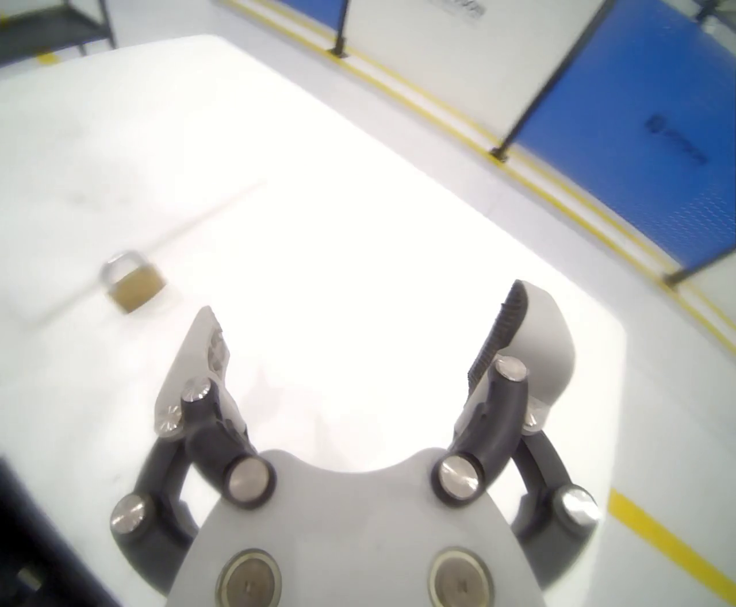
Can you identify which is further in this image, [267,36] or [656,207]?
[267,36]

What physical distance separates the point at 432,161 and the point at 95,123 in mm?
1590

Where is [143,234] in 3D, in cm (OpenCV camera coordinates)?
(-23.9, -6.4, 29.6)

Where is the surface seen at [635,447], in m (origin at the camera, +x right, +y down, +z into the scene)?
(1.132, 0.637, 1.041)

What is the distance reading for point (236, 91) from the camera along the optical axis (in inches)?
18.31

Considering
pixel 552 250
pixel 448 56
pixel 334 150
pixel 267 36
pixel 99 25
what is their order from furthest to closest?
pixel 267 36 > pixel 448 56 > pixel 552 250 > pixel 99 25 > pixel 334 150

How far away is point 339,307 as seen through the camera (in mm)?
316

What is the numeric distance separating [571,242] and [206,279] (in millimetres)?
1927

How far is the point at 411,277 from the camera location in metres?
0.363

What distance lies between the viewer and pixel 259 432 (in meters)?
0.238

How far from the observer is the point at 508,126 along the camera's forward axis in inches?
70.11

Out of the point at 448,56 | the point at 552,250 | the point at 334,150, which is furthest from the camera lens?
the point at 448,56

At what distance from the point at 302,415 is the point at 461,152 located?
6.377ft

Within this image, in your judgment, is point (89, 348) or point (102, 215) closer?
point (89, 348)

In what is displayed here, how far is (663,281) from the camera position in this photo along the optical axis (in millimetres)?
1651

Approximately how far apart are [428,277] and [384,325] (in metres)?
0.098

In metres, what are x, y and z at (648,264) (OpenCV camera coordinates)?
(1.886, -0.190, 1.686)

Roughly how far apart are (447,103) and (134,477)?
2407 millimetres

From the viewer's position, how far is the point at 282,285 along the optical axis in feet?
1.017

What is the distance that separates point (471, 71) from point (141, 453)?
2.332 metres

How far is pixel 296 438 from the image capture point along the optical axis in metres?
0.243

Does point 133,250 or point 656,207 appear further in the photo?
point 656,207

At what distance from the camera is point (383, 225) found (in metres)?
0.396
